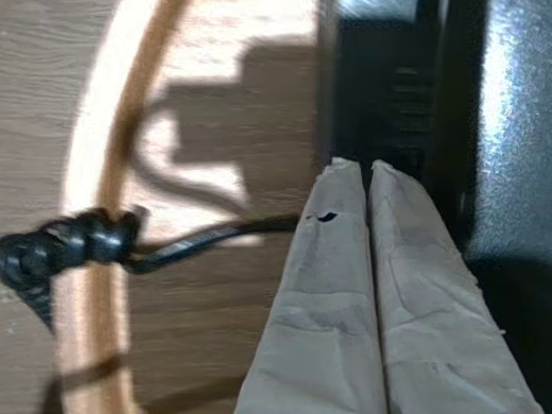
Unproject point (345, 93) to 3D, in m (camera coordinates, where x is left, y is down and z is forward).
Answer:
(-0.015, -0.025, 0.152)

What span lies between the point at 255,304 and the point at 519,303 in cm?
8.4

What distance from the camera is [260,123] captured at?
20.0cm

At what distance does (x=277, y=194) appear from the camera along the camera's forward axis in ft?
0.666

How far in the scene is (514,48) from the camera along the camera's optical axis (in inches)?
5.34

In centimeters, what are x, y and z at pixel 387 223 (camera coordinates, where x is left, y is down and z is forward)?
(-2.0, 0.3, 12.0)

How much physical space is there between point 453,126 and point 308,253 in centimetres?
5.1

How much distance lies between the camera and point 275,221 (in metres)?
0.200

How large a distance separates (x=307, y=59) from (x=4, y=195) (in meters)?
0.694

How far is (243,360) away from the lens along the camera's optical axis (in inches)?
8.25

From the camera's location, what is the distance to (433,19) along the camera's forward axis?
0.478ft

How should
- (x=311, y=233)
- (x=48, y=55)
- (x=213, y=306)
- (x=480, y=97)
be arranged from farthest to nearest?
1. (x=48, y=55)
2. (x=213, y=306)
3. (x=480, y=97)
4. (x=311, y=233)

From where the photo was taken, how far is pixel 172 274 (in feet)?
0.673

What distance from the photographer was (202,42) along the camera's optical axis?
19.6 centimetres

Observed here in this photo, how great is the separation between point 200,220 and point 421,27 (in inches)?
3.51

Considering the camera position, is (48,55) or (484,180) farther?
(48,55)

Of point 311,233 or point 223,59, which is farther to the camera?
point 223,59

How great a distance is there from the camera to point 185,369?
210mm

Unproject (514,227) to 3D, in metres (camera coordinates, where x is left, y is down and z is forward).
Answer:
(-0.051, 0.005, 0.145)

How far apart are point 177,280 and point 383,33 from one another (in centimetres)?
9.9

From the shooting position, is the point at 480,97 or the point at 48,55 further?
the point at 48,55

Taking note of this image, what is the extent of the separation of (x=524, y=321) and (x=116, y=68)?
0.127 metres

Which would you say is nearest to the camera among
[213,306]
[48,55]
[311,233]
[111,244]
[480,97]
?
[311,233]
